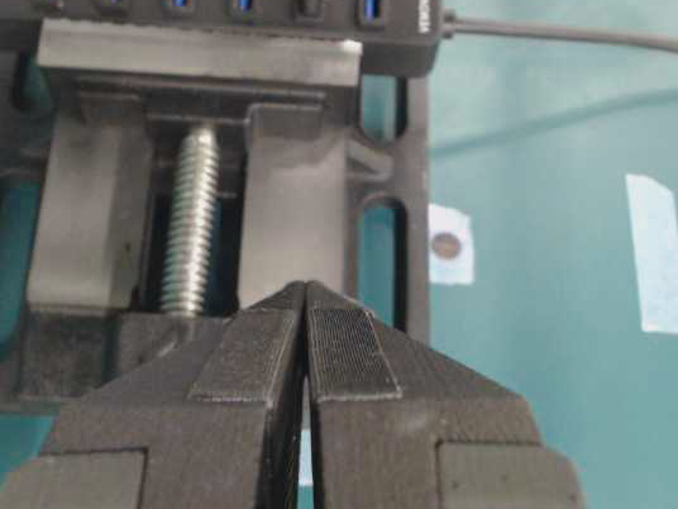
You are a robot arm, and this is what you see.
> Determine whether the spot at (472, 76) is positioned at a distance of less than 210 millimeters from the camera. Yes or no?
no
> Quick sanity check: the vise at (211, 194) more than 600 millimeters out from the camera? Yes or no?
no
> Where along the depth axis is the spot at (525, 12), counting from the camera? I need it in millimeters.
329 millimeters
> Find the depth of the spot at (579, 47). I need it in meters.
0.33 meters
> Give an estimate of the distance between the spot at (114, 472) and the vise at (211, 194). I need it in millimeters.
176 millimeters
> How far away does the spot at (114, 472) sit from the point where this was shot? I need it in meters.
0.08 meters
